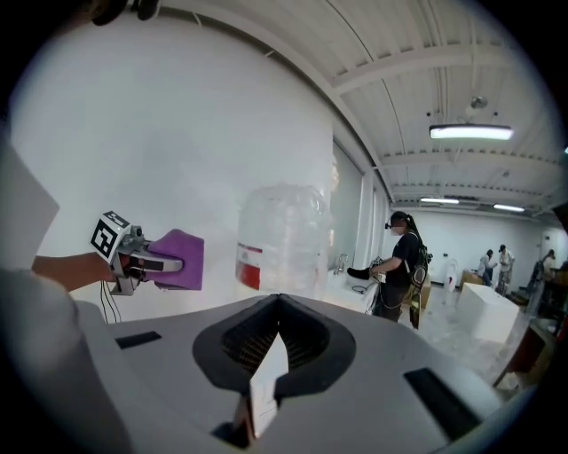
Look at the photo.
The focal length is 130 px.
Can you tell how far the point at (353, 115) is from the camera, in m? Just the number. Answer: 1.207
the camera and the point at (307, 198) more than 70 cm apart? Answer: Nope
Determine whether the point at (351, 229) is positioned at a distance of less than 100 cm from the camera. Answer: Nope
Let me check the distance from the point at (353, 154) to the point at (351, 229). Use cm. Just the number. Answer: 120.4
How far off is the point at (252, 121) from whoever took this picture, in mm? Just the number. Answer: 680
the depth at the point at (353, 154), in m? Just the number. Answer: 1.833
